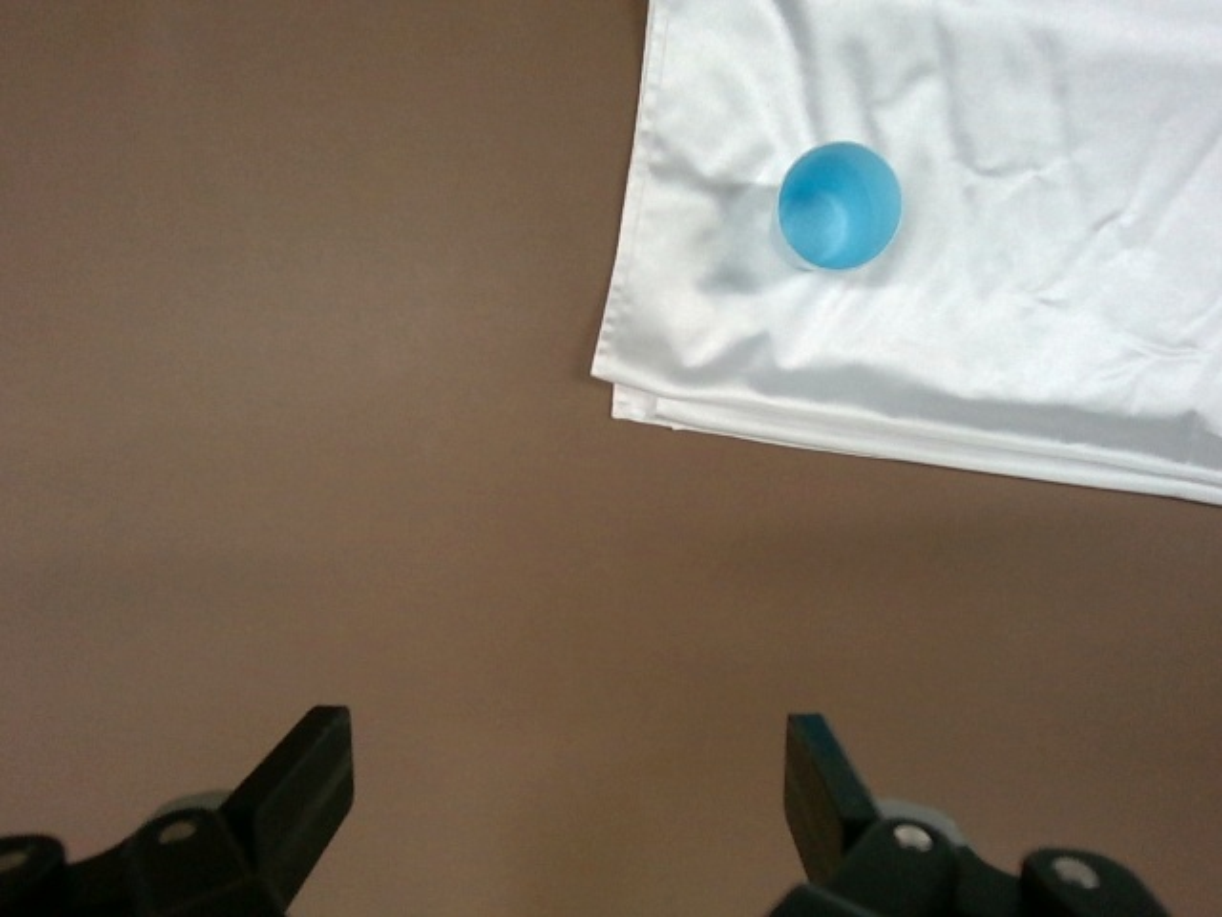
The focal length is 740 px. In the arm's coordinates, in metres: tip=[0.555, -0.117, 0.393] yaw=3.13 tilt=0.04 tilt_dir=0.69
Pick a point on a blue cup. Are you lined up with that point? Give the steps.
Blue cup: at (837, 205)
Going straight down, the gripper lands at: (618, 490)
Offset right in the image ≈ 0.154 m
Offset up in the image ≈ 0.196 m
Image right, in the arm's axes = (cos(yaw), sin(yaw)) = (cos(3.13), sin(3.13)) = (-1.000, 0.012)
Image up, in the arm's axes = (-sin(yaw), cos(yaw)) = (-0.012, -1.000)
Move = offset right × image right + offset up × image up = 0.154 × (-1.000, 0.012) + 0.196 × (-0.012, -1.000) = (-0.156, -0.194) m
New position = tip + move = (0.555, -0.117) + (-0.156, -0.194) = (0.399, -0.311) m
Length of the move = √((-0.156)² + (-0.194)²) = 0.249 m
Lined up (within 0.02 m)? 0.249 ≥ 0.02, so no
